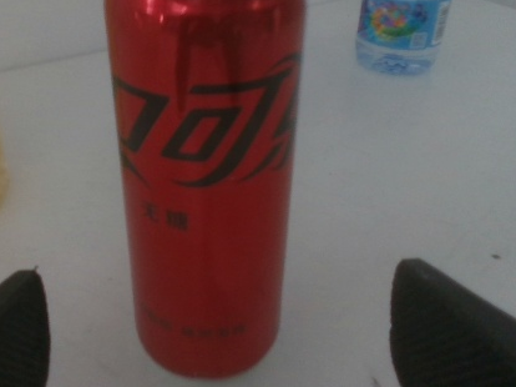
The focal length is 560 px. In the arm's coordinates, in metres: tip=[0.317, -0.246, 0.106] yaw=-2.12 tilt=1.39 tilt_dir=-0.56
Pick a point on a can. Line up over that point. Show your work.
Can: pixel (205, 150)
Going straight down, the gripper lands: below the picture
Gap right in the picture ≈ -0.003 m
Gap up in the picture ≈ 0.044 m
Picture right, in the arm's axes = (cos(yaw), sin(yaw)) = (cos(-2.12), sin(-2.12)) = (-0.522, -0.853)
Picture up, in the arm's axes = (-sin(yaw), cos(yaw)) = (0.853, -0.522)
Move = gap right × picture right + gap up × picture up = -0.003 × (-0.522, -0.853) + 0.044 × (0.853, -0.522) = (0.039, -0.020) m
Goal = tip + move = (0.317, -0.246) + (0.039, -0.020) = (0.356, -0.266) m
Distance to move = √(0.039² + (-0.020)²) = 0.044 m
Lined up before moving (within 0.02 m)? 0.044 ≥ 0.02, so no
